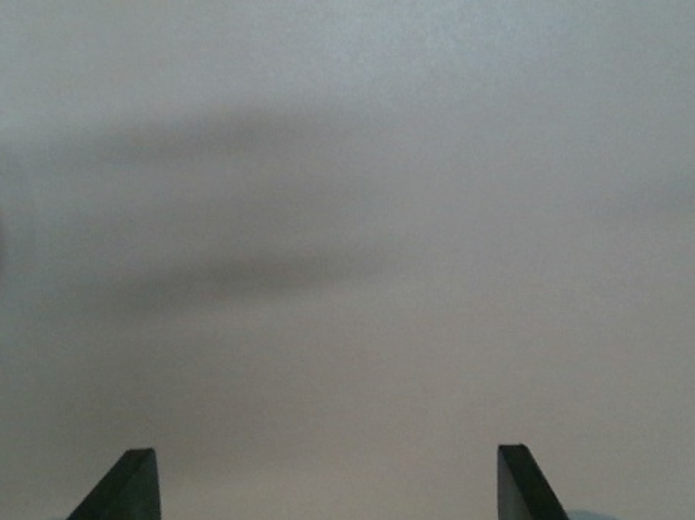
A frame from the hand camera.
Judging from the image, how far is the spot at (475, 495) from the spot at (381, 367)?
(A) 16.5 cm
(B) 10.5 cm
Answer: A
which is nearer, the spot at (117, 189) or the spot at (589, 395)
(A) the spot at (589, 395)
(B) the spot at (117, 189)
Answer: B
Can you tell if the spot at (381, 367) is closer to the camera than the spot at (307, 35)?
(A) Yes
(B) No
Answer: B
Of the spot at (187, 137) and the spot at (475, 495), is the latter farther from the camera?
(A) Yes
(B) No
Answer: A
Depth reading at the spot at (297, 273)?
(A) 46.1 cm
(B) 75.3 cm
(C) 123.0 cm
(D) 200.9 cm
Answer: A
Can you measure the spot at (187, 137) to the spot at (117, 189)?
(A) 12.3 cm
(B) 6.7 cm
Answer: B
